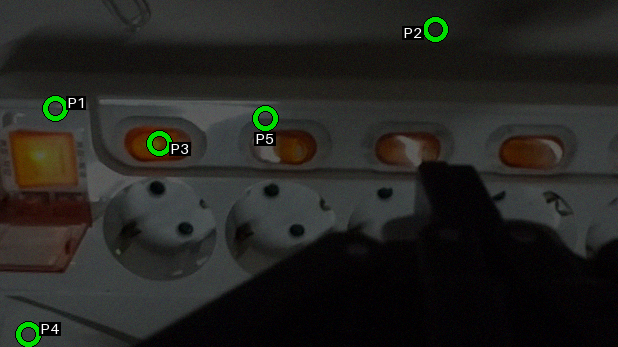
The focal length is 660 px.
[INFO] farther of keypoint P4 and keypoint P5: keypoint P4
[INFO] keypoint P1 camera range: 8.4 in
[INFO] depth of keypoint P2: 9.4 in
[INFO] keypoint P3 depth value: 8.7 in
